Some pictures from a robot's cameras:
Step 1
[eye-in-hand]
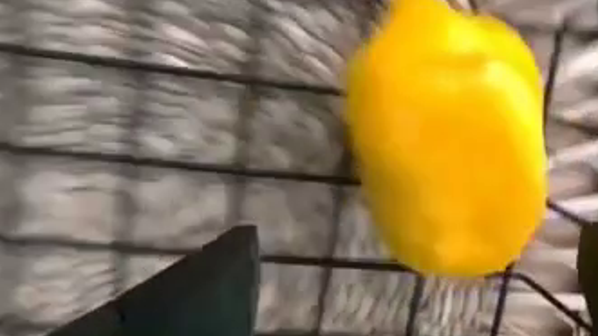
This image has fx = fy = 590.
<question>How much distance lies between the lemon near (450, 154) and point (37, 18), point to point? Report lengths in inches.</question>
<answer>4.4in.</answer>
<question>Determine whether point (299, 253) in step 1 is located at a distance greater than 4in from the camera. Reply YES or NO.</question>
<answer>YES.</answer>
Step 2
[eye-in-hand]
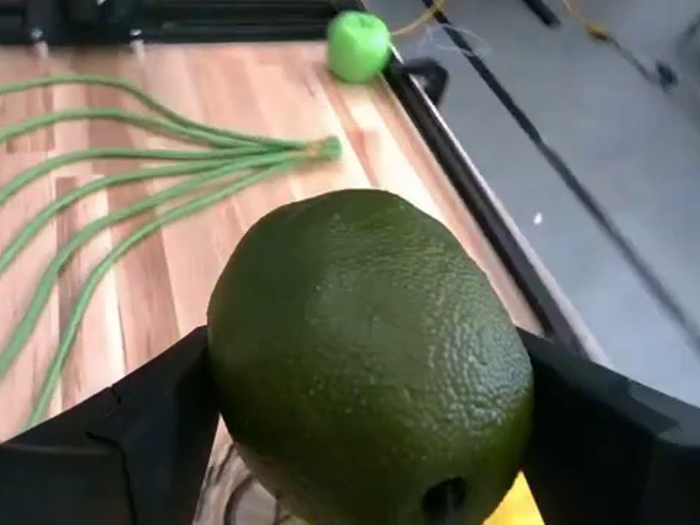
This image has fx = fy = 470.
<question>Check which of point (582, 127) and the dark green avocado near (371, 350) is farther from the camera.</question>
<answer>Point (582, 127).</answer>
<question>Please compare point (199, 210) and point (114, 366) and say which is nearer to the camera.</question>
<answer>Point (114, 366).</answer>
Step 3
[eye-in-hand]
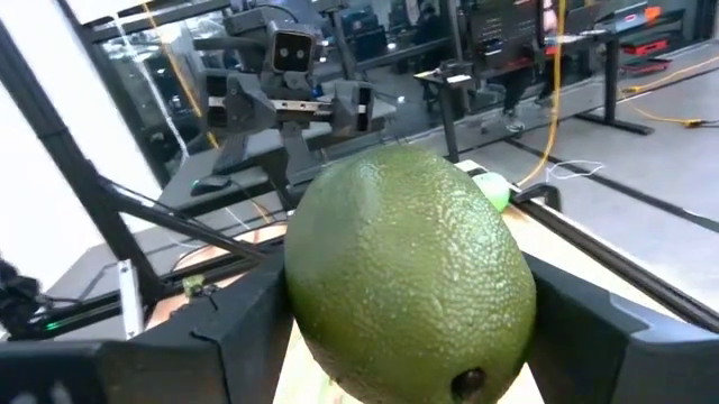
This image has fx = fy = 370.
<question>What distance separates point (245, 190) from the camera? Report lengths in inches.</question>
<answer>41.5in.</answer>
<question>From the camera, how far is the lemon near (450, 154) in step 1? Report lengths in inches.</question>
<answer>4.9in.</answer>
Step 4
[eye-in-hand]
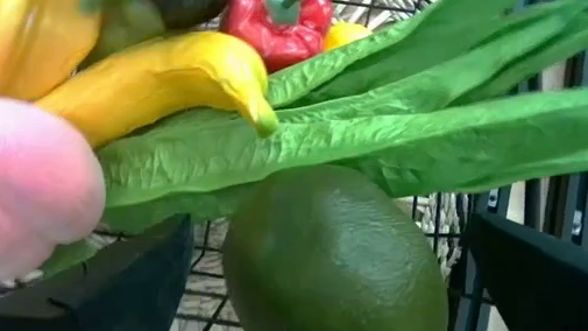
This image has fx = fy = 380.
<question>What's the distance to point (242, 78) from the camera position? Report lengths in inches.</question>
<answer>5.9in.</answer>
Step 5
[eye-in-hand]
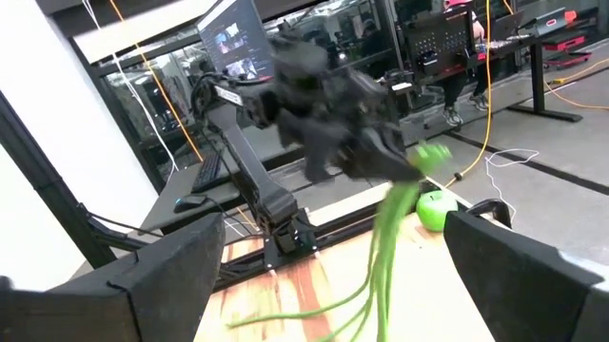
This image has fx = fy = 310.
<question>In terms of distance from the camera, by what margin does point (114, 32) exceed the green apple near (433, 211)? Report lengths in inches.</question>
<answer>95.7in.</answer>
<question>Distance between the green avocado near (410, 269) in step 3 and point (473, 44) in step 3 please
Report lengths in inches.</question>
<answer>97.6in.</answer>
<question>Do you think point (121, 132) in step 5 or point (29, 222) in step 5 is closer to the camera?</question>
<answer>Point (29, 222) in step 5.</answer>
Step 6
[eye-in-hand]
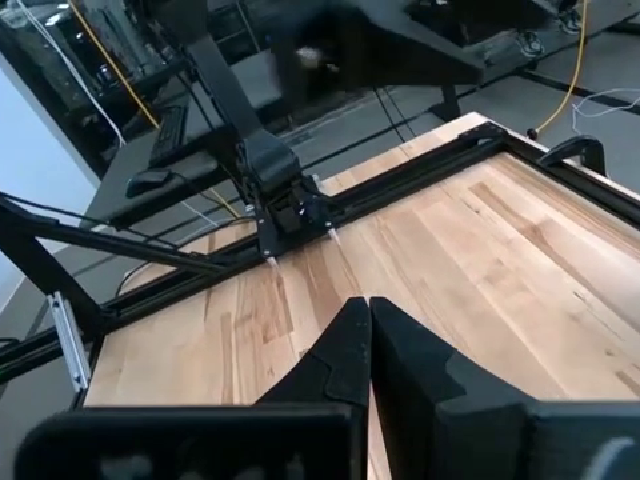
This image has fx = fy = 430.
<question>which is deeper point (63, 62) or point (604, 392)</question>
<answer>Point (63, 62).</answer>
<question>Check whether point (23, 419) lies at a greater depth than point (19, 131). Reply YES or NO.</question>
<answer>NO.</answer>
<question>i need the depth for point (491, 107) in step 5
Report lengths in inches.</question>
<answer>131.8in.</answer>
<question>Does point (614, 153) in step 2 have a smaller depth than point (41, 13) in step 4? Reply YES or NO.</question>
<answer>NO.</answer>
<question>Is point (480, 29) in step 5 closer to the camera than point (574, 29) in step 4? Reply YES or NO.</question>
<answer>NO.</answer>
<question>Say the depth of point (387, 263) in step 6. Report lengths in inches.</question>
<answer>23.1in.</answer>
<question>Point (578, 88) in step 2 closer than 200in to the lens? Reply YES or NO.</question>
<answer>YES.</answer>
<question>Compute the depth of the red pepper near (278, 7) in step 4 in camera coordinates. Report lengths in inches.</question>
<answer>8.0in.</answer>
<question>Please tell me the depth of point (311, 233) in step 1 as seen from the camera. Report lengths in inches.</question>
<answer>7.1in.</answer>
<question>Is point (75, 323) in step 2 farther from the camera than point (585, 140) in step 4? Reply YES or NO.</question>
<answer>YES.</answer>
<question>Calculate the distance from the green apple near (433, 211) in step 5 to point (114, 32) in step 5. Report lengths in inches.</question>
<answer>141.3in.</answer>
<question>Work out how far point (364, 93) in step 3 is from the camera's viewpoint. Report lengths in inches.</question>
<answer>16.9in.</answer>
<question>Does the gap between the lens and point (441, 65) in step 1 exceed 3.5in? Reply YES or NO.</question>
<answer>YES.</answer>
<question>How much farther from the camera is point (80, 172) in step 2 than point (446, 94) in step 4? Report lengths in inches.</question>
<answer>10.6in.</answer>
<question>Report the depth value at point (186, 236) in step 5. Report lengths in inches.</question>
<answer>3.3in.</answer>
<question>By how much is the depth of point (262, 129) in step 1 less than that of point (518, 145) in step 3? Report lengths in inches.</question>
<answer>117.9in.</answer>
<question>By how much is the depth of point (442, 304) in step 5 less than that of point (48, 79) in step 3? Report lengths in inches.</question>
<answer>83.1in.</answer>
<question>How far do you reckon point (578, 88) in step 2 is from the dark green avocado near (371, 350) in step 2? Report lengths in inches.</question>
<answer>114.3in.</answer>
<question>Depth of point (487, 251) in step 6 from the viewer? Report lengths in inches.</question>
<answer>20.9in.</answer>
